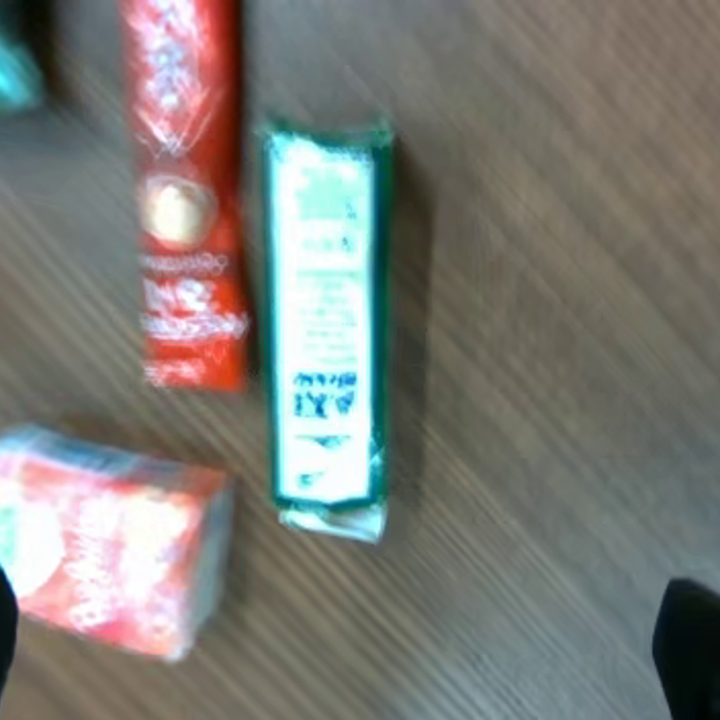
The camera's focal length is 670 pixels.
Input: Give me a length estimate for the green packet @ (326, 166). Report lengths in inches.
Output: approx. 4.1 inches
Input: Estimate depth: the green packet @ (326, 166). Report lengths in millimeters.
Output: approx. 152 millimeters
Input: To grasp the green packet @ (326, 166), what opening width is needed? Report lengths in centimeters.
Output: approx. 2.9 centimeters
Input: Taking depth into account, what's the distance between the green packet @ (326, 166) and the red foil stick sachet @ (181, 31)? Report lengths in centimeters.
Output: approx. 5.9 centimeters
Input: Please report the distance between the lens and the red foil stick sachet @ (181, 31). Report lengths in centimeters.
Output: approx. 17.1 centimeters
